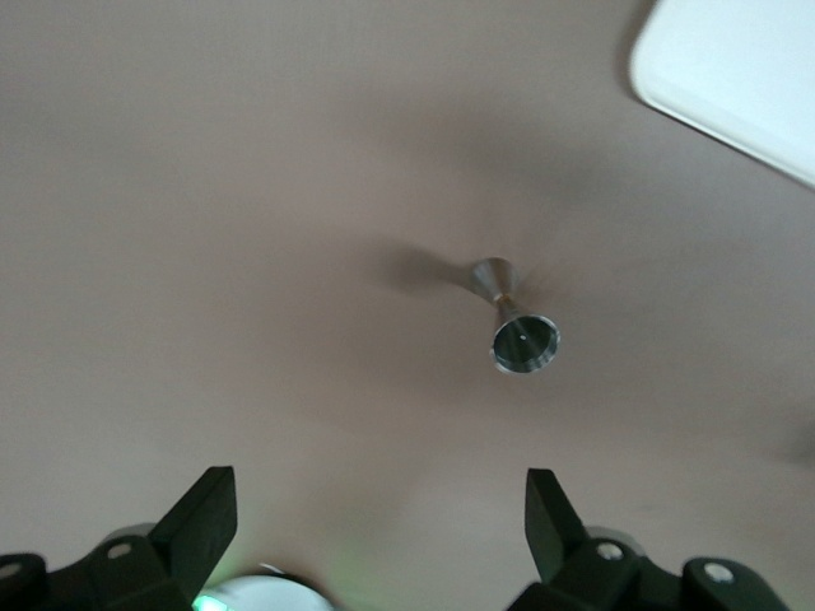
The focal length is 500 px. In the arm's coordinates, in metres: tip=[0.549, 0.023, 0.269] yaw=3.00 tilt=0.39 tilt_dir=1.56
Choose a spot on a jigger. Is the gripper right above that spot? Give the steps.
Jigger: pixel (515, 325)
Where the gripper would land: (380, 232)
Offset right in the picture ≈ 0.091 m
Offset up in the picture ≈ -0.035 m
Picture right, in the arm's axes = (cos(yaw), sin(yaw)) = (cos(3.00), sin(3.00)) = (-0.990, 0.141)
Picture up, in the arm's axes = (-sin(yaw), cos(yaw)) = (-0.141, -0.990)
Move = offset right × picture right + offset up × picture up = 0.091 × (-0.990, 0.141) + (-0.035) × (-0.141, -0.990) = (-0.085, 0.047) m
Target = tip + move = (0.549, 0.023) + (-0.085, 0.047) = (0.464, 0.070) m
Distance to move = √((-0.085)² + 0.047²) = 0.097 m
Lined up (within 0.02 m)? 0.097 ≥ 0.02, so no
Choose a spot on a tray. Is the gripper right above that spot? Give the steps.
Tray: pixel (731, 64)
Where the gripper would land: (380, 232)
Offset right in the picture ≈ 0.267 m
Offset up in the picture ≈ 0.125 m
Picture right, in the arm's axes = (cos(yaw), sin(yaw)) = (cos(3.00), sin(3.00)) = (-0.990, 0.141)
Picture up, in the arm's axes = (-sin(yaw), cos(yaw)) = (-0.141, -0.990)
Move = offset right × picture right + offset up × picture up = 0.267 × (-0.990, 0.141) + 0.125 × (-0.141, -0.990) = (-0.282, -0.086) m
Target = tip + move = (0.549, 0.023) + (-0.282, -0.086) = (0.267, -0.063) m
Distance to move = √((-0.282)² + (-0.086)²) = 0.295 m
Lined up (within 0.02 m)? 0.295 ≥ 0.02, so no
